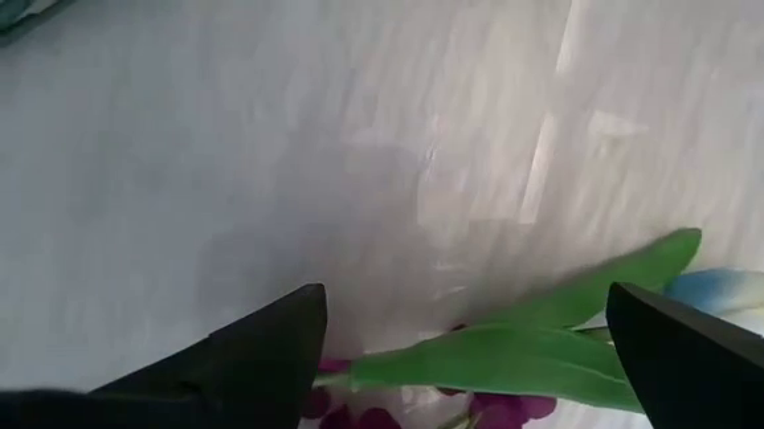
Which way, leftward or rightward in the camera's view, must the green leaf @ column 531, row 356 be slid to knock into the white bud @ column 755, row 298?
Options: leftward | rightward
rightward
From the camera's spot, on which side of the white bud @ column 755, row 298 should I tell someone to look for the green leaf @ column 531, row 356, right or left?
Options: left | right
left
